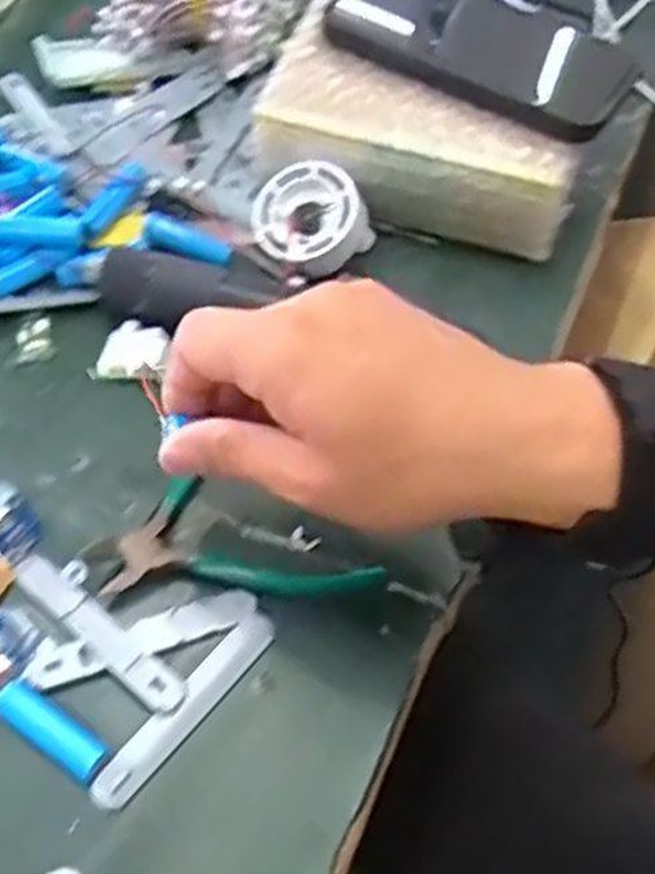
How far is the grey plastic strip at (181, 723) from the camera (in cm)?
36.9
